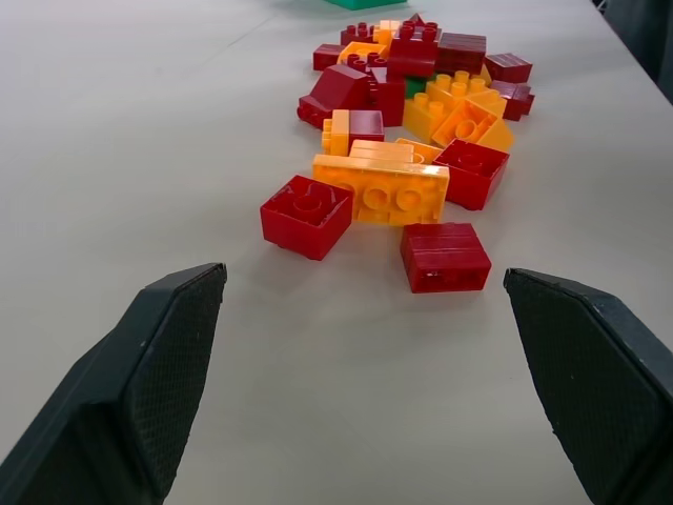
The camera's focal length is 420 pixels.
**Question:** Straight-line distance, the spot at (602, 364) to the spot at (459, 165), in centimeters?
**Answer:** 16.4cm

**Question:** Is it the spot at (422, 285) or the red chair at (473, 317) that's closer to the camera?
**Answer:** No red chair in view

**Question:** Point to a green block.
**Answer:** (416, 87)

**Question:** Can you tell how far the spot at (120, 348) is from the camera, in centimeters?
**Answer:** 6.3cm

